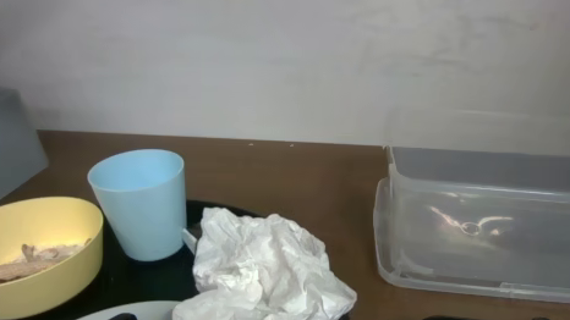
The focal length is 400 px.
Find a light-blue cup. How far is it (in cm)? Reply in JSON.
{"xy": [136, 178], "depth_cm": 37.3}
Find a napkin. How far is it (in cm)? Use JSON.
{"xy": [273, 299], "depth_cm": 27.0}
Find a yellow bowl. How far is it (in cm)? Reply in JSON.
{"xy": [44, 221], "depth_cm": 36.3}
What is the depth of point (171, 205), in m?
0.345
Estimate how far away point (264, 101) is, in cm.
60.2
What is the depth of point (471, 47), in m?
0.545
